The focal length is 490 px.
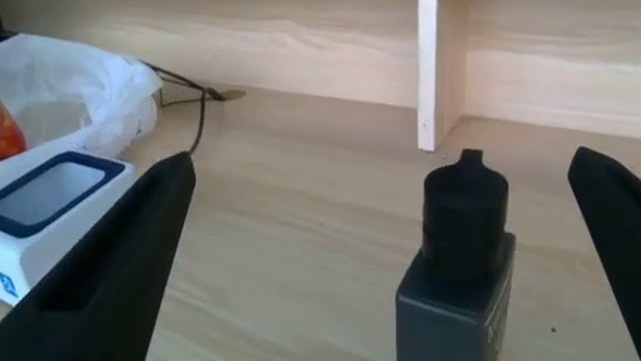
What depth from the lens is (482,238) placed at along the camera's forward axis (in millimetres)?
174

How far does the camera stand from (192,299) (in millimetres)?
354

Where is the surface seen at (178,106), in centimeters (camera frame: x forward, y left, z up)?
(72.1, 20.4, 10.8)

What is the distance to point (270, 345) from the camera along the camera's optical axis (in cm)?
30.9

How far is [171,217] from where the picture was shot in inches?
4.32

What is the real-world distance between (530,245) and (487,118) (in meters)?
0.239

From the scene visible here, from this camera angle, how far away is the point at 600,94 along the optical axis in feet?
1.581

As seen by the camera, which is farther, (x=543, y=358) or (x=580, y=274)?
(x=580, y=274)

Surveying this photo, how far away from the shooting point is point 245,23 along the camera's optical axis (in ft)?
2.317

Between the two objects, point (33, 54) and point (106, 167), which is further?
point (33, 54)

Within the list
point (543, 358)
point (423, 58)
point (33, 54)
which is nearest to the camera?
point (543, 358)

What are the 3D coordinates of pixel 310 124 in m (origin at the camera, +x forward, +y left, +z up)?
(0.602, 0.011, 0.069)

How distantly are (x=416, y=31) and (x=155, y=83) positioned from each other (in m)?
0.323

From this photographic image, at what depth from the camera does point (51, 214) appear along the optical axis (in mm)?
359

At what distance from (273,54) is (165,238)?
24.77 inches

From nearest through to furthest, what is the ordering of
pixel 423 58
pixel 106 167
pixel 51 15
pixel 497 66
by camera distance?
1. pixel 106 167
2. pixel 423 58
3. pixel 497 66
4. pixel 51 15

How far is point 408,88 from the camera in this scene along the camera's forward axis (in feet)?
1.971

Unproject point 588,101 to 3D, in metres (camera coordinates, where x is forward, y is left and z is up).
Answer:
(0.493, -0.280, 0.082)

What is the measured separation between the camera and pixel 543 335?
0.952 feet

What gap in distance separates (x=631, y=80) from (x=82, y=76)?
26.18 inches

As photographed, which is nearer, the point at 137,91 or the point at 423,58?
the point at 423,58

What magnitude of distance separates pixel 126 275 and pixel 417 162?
42.5cm

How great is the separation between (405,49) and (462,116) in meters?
0.105
